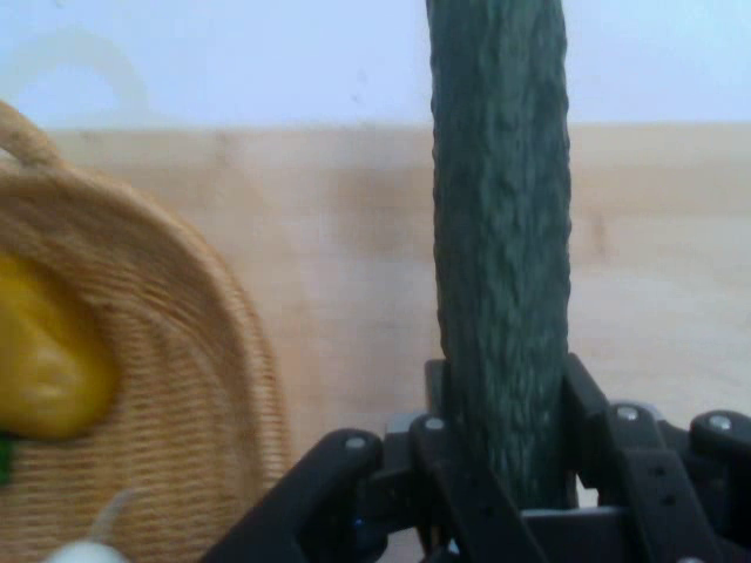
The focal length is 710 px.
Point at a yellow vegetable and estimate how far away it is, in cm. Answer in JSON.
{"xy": [46, 364], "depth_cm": 30.4}
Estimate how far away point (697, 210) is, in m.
0.320
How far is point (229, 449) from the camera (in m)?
0.323
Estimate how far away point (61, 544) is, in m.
0.328
